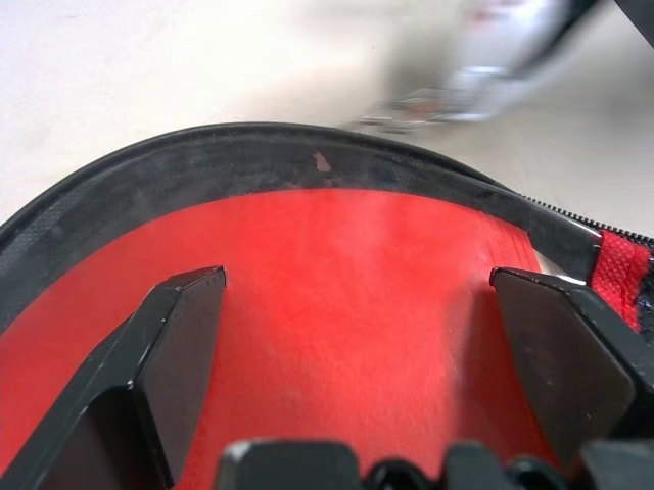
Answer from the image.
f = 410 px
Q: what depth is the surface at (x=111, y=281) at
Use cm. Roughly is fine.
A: 11
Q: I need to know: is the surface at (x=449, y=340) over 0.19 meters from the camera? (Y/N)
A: N.
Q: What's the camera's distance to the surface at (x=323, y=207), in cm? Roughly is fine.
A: 12
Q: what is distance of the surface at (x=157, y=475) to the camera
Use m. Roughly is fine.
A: 0.07
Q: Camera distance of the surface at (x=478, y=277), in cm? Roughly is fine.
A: 11
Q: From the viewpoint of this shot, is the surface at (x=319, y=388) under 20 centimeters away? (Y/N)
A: Y.
